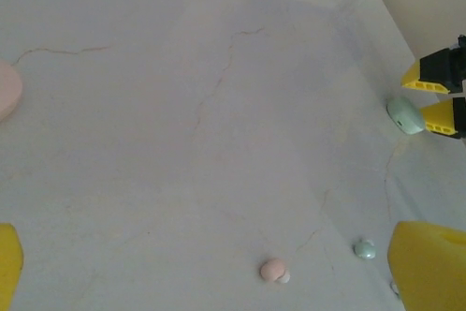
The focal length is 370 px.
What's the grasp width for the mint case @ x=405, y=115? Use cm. 3.9 cm
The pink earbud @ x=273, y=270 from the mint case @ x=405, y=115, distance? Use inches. 14.2 in
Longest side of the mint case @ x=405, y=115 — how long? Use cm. 6.3 cm
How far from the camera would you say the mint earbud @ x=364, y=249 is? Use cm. 37.2 cm
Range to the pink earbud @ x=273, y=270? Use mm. 301 mm
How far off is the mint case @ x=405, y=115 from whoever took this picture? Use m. 0.539 m
